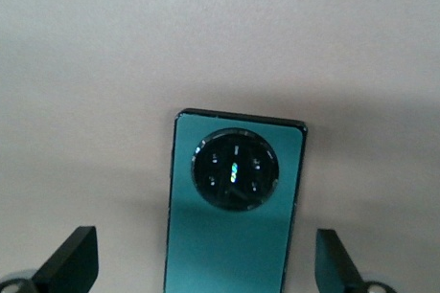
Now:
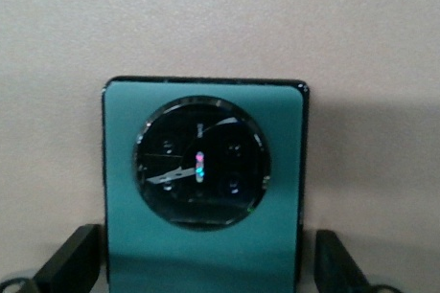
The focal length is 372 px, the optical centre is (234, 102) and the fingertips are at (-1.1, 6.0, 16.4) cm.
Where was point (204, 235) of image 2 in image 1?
[233, 214]
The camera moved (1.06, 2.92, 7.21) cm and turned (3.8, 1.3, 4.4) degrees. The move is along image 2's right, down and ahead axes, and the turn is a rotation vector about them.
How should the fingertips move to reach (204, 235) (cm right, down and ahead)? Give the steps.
Same point in image 1: (233, 214)
Lens distortion: small
With the camera's turn undone = (233, 214) rotated by (-3.8, -1.3, -4.4) degrees = (234, 242)
Parallax in x = 234 - 204 = 30 px
Pixels from centre = 234 - 234 = 0 px
Depth = (focal length * move right - pixels from centre * move ahead) / parallax = (372 * 1.06 - 0 * 7.21) / 30 = (394.32 - 0) / 30 = 394.32 / 30 = 13.1 cm
Right of the camera = (x - centre x) * depth / focal length = (204 - 234) * 13.1 / 372 = -1.1 cm
Down from the camera = (y - centre y) * depth / focal length = (235 - 102) * 13.1 / 372 = 4.7 cm
From the fingertips = (right, down, depth) - fingertips = (-1.1, 4.7, 13.1) - (-1.1, 6.0, 16.4) = (0.0, -1.3, -3.3) cm
Would closing now pinch that exact spot? maybe
